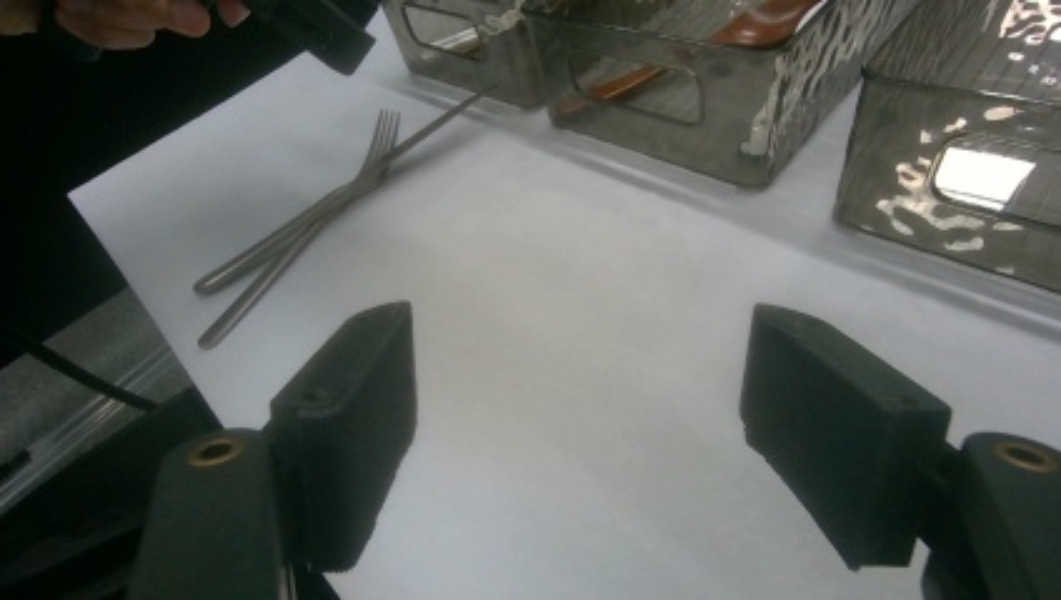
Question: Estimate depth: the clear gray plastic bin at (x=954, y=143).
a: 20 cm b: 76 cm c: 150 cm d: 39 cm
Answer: a

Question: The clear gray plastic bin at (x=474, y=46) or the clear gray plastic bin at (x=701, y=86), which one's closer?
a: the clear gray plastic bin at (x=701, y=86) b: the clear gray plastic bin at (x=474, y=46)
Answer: a

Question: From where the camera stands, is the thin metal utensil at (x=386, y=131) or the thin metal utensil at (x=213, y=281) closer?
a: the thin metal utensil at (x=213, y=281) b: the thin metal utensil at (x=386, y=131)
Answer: a

